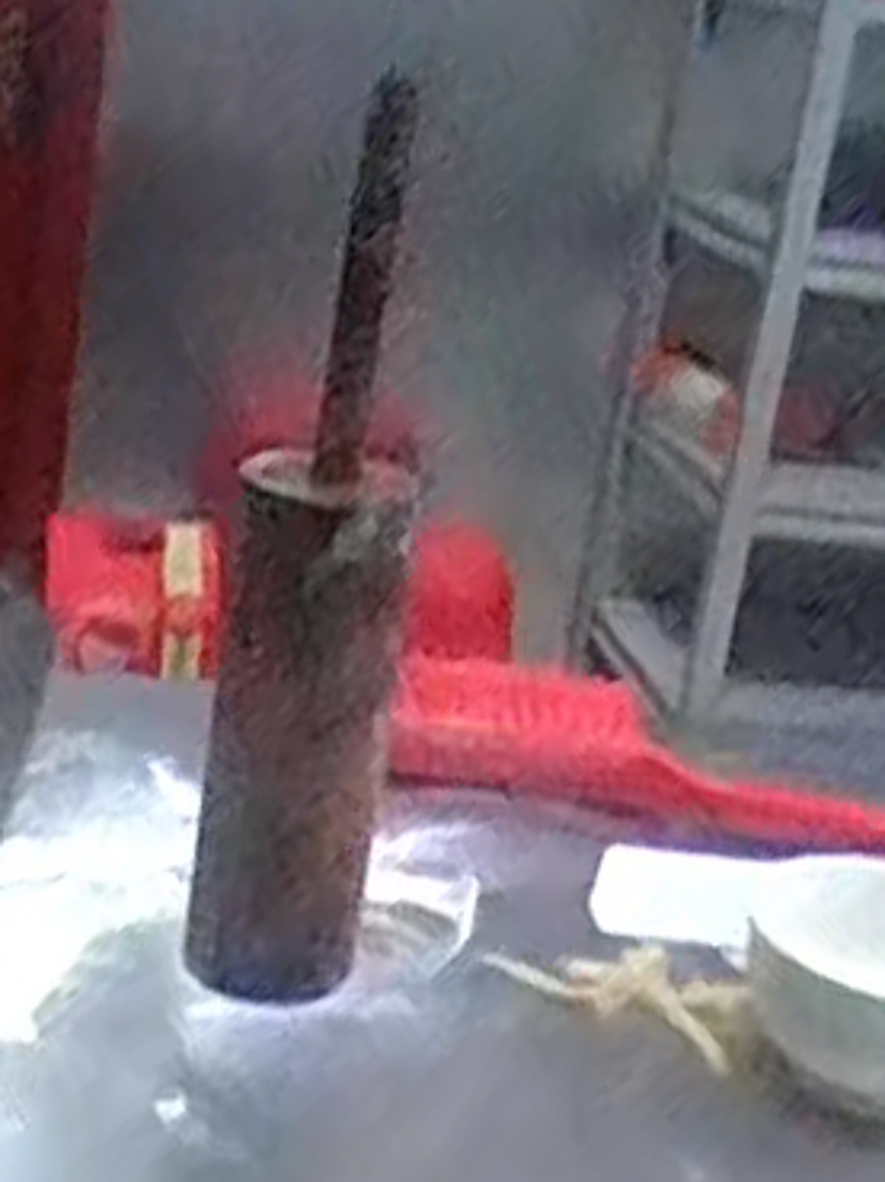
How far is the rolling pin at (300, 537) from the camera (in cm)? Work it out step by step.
Edges: (379, 84), (271, 1002)
Physical span ≈ 39.6 cm
Apparent span = sqrt((379 - 271)^2 + (1002 - 84)^2) = 924 px
Focal length ≈ 2040 px
Depth = focal length * physical span / apparent span = 2040 * 39.6 / 924 = 87.4 cm
